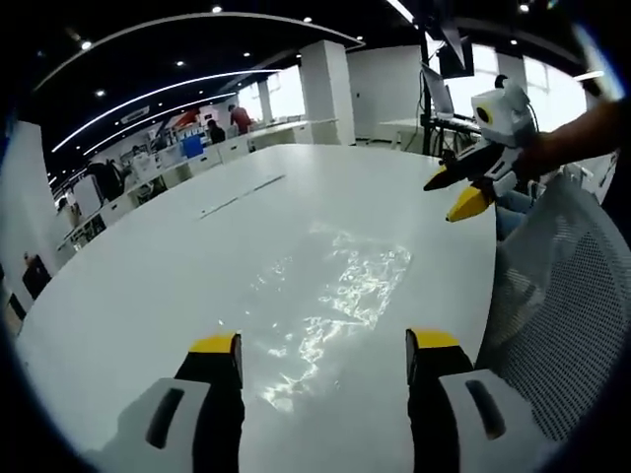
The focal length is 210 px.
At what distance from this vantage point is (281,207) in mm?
442

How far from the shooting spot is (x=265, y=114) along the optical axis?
5.34 m

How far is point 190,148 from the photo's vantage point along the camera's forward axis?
1.89 metres

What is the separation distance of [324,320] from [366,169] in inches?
19.67

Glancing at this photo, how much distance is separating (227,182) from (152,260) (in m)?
0.42

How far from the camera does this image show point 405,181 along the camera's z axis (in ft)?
1.61

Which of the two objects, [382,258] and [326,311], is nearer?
[326,311]

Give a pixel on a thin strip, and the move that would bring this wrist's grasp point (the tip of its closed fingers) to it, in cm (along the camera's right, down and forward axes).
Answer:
(245, 194), offset (-20.7, -16.7, 41.9)

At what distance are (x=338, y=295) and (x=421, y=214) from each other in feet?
0.76

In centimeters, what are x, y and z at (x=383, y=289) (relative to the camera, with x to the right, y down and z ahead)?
(7.2, 6.1, 23.3)

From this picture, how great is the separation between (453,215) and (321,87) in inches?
171.60

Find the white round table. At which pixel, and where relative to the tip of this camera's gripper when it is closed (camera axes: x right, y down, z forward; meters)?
[177,266], offset (-0.257, 0.003, 0.186)

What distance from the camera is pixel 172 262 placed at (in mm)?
323

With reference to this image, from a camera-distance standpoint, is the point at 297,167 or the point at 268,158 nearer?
the point at 297,167

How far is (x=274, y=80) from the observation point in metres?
4.61

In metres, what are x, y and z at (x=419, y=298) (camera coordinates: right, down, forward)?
(0.111, 0.069, 0.213)

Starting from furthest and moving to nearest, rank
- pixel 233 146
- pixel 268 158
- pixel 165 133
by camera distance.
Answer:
pixel 165 133
pixel 233 146
pixel 268 158

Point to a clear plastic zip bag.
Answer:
(345, 291)

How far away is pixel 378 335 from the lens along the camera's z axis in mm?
185

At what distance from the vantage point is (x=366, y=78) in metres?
3.62
